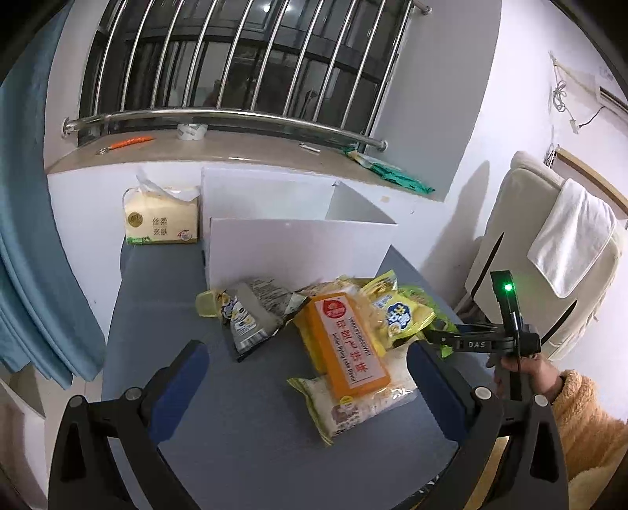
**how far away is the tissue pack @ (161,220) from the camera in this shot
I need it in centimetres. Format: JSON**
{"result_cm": 32.6}

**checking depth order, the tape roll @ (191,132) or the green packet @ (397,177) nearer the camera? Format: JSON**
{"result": "tape roll"}

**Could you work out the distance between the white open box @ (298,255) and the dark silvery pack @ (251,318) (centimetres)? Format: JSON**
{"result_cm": 10.9}

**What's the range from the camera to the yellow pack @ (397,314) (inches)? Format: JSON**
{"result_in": 11.4}

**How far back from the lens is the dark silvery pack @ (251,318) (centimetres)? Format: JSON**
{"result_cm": 23.8}

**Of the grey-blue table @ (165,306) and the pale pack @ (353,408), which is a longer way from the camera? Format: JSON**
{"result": "grey-blue table"}

